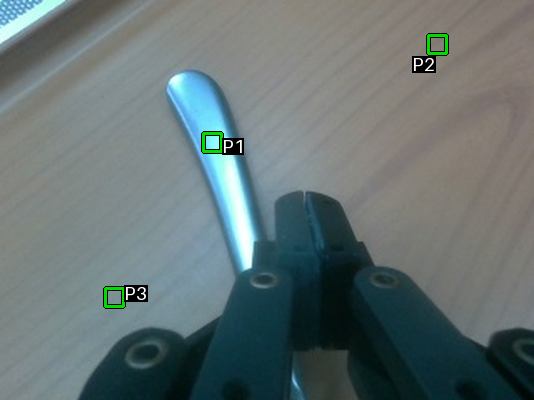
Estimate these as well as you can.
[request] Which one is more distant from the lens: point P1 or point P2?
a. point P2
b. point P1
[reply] a
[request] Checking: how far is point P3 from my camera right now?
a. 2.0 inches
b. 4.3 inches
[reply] b
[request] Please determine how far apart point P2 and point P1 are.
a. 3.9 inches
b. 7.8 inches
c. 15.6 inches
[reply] a
